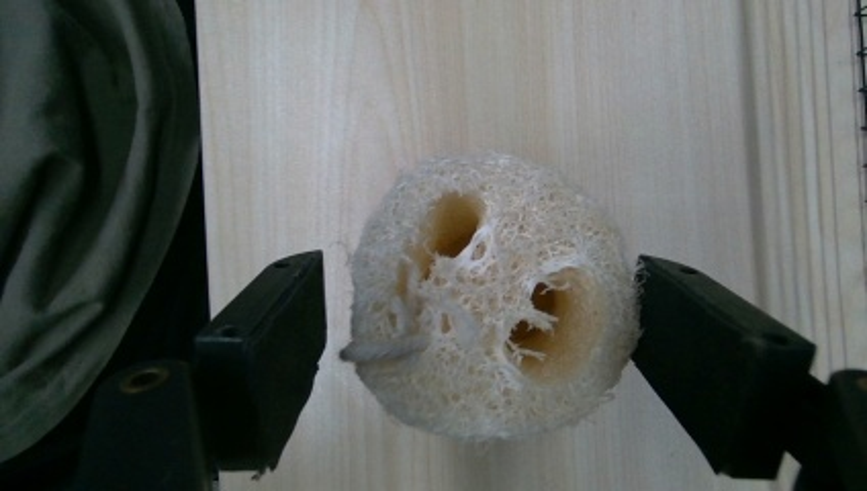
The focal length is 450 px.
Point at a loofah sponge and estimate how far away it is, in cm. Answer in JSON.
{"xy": [495, 316], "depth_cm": 9.2}
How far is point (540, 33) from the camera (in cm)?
16.8
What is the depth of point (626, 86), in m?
0.165
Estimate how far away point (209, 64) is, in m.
0.179
